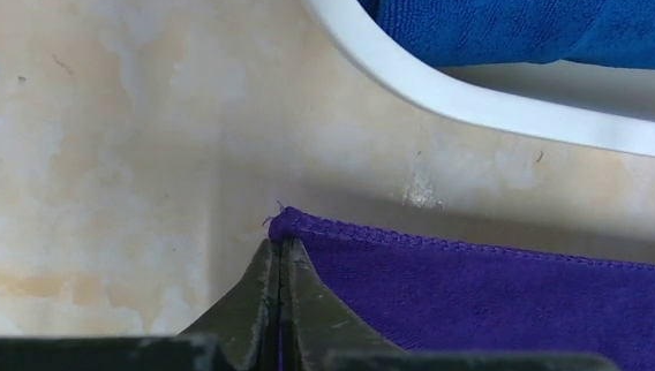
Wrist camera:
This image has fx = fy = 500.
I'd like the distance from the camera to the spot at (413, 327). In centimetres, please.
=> Depth: 19.9 cm.
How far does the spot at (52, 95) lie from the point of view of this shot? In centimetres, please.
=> 16.6 cm from the camera.
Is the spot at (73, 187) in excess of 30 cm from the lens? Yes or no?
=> No
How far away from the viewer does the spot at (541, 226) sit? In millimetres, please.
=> Roughly 218 mm.
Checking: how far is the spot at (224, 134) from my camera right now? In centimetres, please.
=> Roughly 18.2 cm.
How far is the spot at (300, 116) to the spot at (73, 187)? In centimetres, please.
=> It comes to 8.7 cm.
